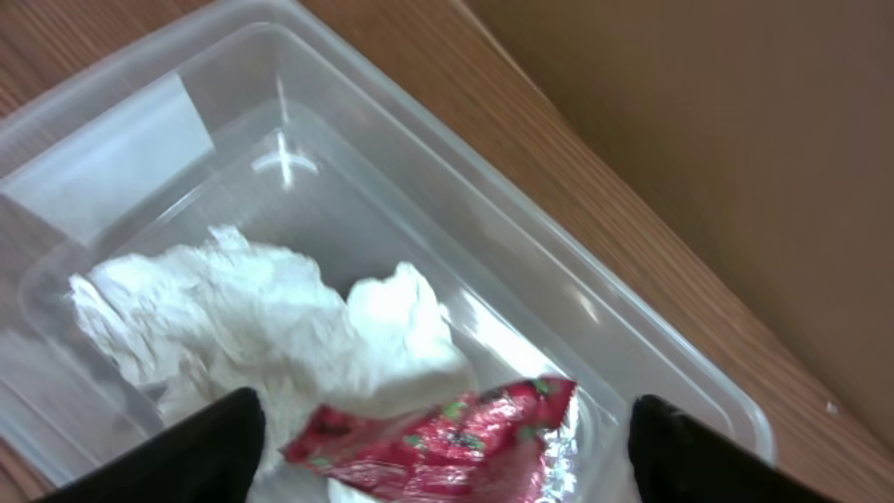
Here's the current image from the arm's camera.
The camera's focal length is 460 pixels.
Move the jaws to point at the red foil wrapper: how far each way? Report lengths in inches. Format: JSON Positive means right and down. -> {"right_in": 0.2, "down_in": 4.0}
Determine the axial distance between the fingertips and the red foil wrapper. Report lengths in inches. Format: JSON -> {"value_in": 3.0}
